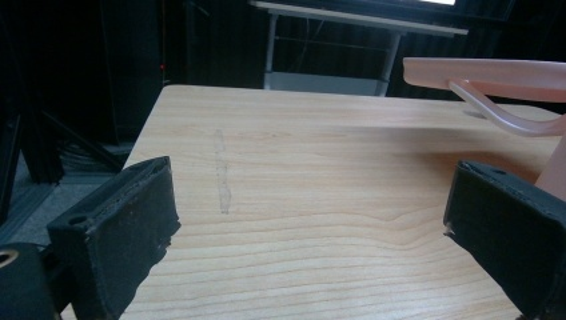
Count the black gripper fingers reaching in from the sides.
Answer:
There are two black gripper fingers.
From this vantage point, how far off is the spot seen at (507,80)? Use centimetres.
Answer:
It's 25.5 cm away.
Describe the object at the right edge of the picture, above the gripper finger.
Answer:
A pink object with a curved handle
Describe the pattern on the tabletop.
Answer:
Light wood grain
